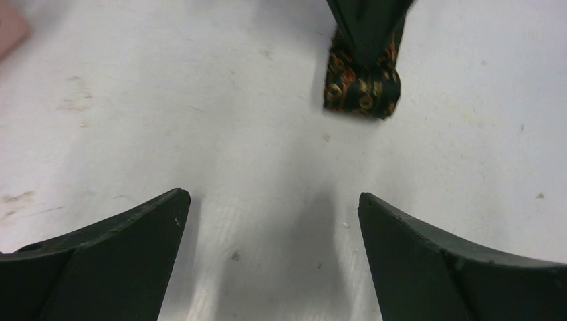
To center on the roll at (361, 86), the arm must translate right.
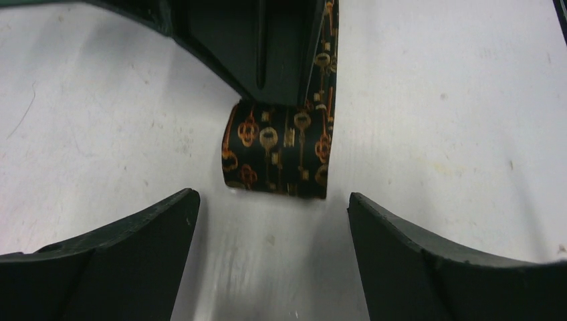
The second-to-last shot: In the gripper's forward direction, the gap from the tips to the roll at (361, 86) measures 0.07 metres.
